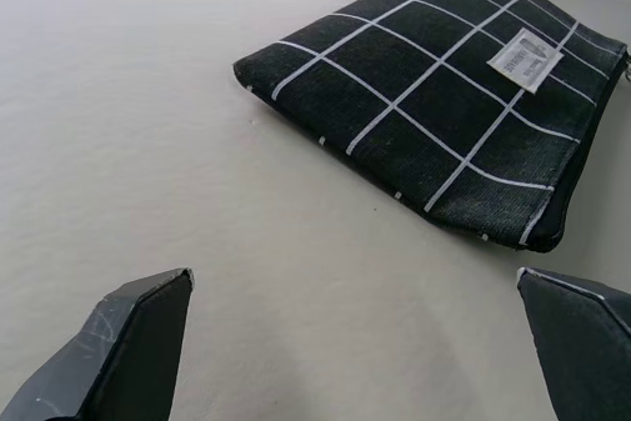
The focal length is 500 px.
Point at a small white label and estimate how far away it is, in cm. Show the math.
Pixel: (526, 58)
Edges: (506, 44), (546, 75)
Apparent size = √((546 − 506)² + (75 − 44)²) = 51 px
True size ≈ 2.3 cm
Depth = focal length × true size ÷ apparent size = 500 × 2.3 ÷ 51 = 22.5 cm
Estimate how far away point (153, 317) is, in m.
0.081
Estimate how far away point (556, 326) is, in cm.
8.8
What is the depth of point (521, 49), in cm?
23.1
